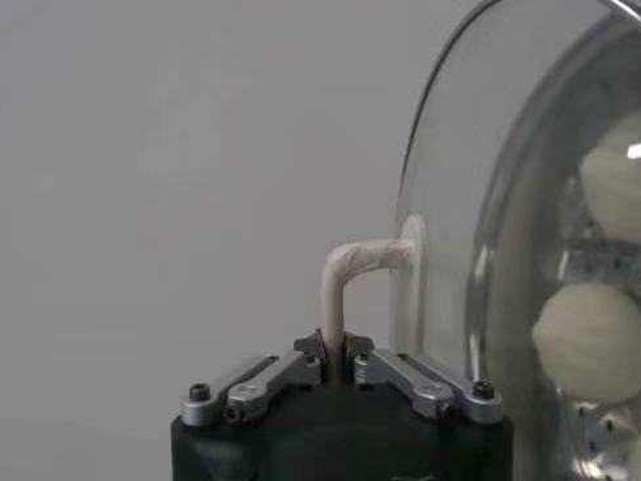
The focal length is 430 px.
front-most of the spot at pixel (572, 306), the spot at pixel (209, 370) - The spot at pixel (572, 306).
the spot at pixel (120, 344) → the spot at pixel (226, 41) length - 36.2 cm.
distance camera to the spot at pixel (56, 183) - 46.6 cm.
the spot at pixel (212, 116) depth value - 48.3 cm.
